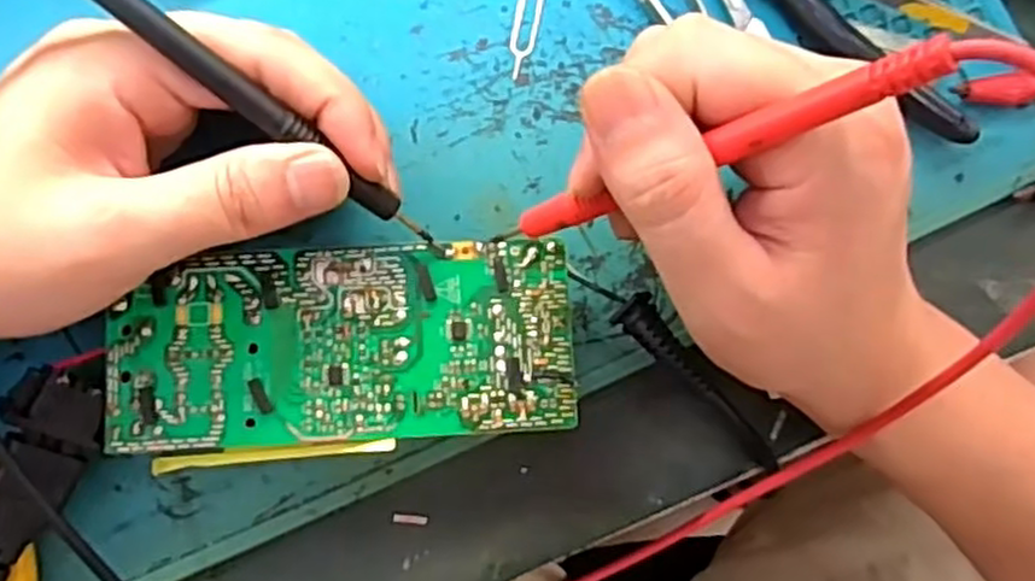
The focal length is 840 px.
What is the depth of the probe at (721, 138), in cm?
20.0
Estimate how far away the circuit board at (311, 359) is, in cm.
25.4
